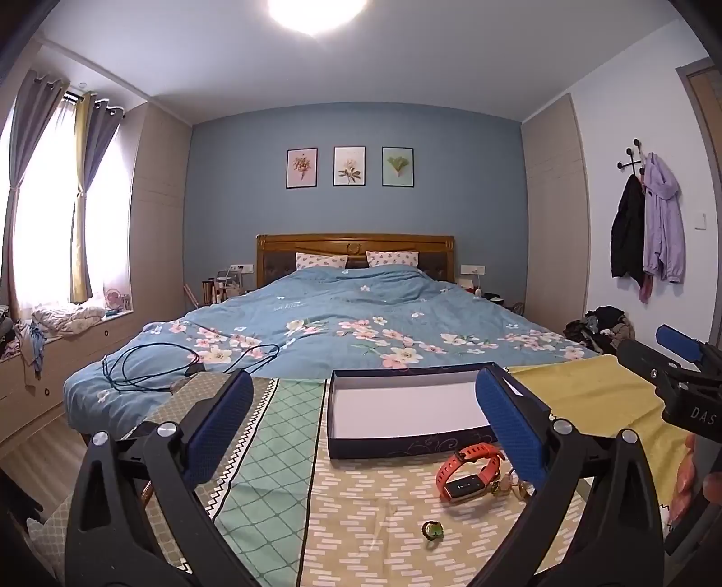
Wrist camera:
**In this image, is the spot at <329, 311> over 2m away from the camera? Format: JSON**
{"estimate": false}

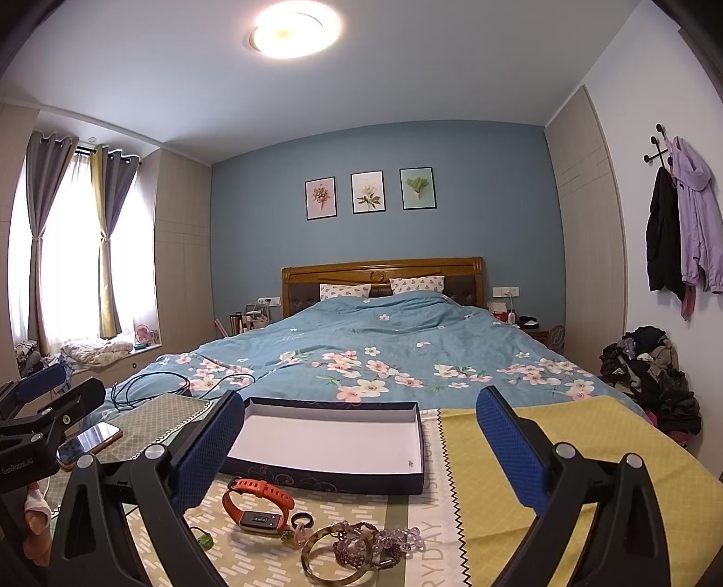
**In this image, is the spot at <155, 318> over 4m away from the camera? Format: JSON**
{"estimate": false}

